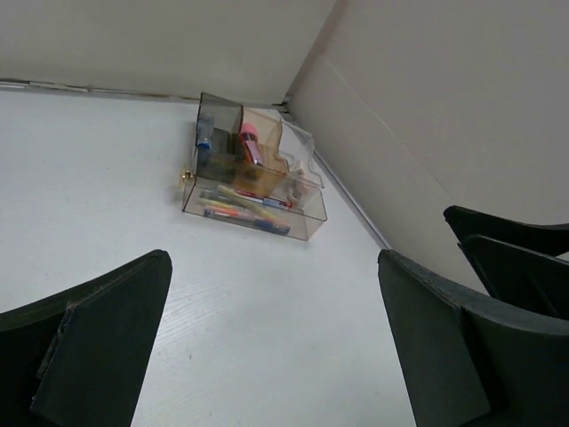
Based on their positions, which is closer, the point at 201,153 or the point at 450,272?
the point at 201,153

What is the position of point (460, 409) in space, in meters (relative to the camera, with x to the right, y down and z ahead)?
(0.042, 0.046, 0.082)

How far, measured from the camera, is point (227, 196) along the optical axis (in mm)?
571

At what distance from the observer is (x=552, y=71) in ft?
1.712

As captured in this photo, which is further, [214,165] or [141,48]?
[141,48]

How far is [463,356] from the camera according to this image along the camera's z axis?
0.260ft

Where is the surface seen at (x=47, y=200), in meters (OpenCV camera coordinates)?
(-0.297, -0.022, 0.427)

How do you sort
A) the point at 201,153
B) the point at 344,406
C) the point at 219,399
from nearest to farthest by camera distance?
the point at 219,399 < the point at 344,406 < the point at 201,153

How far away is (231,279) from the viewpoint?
48.5 cm

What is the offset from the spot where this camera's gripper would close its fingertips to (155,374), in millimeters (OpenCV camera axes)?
(-133, 148, 215)

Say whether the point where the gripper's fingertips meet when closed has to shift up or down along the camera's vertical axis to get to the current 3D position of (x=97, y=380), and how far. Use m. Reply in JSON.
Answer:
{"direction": "down", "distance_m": 0.027}

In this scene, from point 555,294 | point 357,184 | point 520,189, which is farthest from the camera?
point 357,184

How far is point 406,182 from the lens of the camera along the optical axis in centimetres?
72.2

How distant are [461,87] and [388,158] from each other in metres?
0.192

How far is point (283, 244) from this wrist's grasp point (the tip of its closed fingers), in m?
0.431

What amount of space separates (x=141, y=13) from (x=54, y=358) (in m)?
0.627

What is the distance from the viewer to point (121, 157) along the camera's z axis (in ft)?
1.732

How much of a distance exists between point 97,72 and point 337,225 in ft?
1.669

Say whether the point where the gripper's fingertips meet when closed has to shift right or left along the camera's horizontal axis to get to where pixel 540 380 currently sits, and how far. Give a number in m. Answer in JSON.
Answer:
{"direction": "right", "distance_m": 0.048}

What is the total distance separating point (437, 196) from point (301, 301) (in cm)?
35.6

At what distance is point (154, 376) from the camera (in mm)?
362

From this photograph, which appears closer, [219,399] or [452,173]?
[219,399]

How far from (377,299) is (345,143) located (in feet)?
1.245

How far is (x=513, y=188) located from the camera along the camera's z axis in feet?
1.917

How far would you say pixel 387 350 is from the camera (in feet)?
1.784

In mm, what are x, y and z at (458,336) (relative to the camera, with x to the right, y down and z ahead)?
(41, 28, 82)

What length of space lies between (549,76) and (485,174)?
0.171 m
